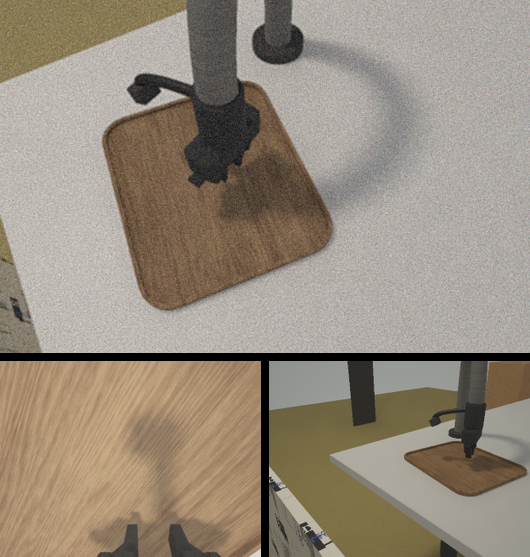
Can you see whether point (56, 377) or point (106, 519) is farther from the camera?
Point (106, 519).

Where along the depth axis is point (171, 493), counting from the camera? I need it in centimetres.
13.7cm.

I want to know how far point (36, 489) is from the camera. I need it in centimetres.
13.8cm.

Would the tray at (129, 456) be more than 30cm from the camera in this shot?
No.

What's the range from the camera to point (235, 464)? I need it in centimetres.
12.3cm.

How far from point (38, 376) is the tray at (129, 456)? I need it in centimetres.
7.5cm.

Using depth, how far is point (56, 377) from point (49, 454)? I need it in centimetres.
5.3cm.

